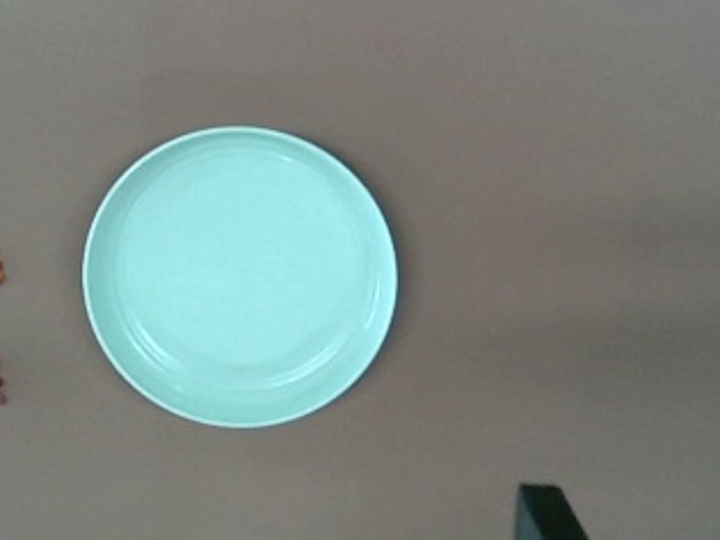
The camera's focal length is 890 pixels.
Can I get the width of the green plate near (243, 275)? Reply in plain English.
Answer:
That'd be about 19.8 centimeters.
